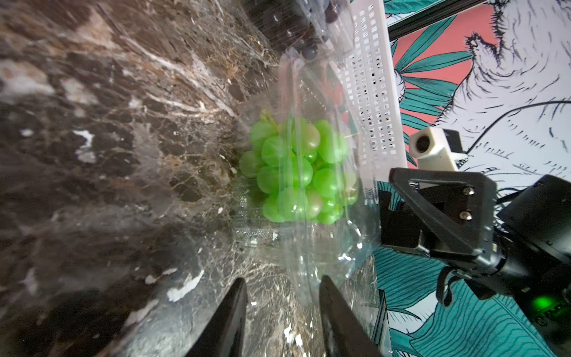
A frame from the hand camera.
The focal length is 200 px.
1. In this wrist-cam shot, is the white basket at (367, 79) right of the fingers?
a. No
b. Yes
b
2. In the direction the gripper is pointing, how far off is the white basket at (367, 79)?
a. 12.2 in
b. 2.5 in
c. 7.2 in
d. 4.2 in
a
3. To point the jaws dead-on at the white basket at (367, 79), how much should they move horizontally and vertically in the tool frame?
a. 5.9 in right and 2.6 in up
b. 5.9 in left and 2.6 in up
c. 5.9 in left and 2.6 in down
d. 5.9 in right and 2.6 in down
a
